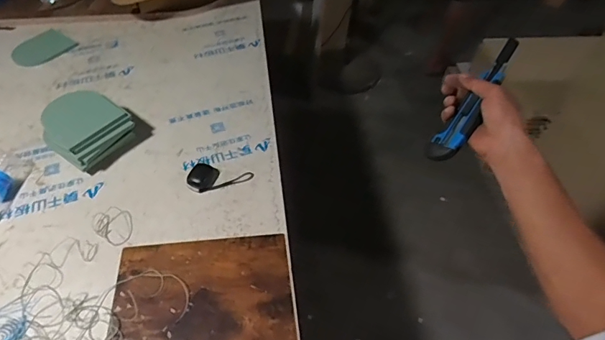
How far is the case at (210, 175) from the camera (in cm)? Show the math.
Edge pixels: (192, 167), (250, 179)
Real size ≈ 13.7 cm
Size in pixels = √((250 − 192)² + (179 − 167)²) = 59 px
Focal length ≈ 410 px
Depth = focal length × real size / size in pixels = 410 × 13.7 / 59 = 95.2 cm
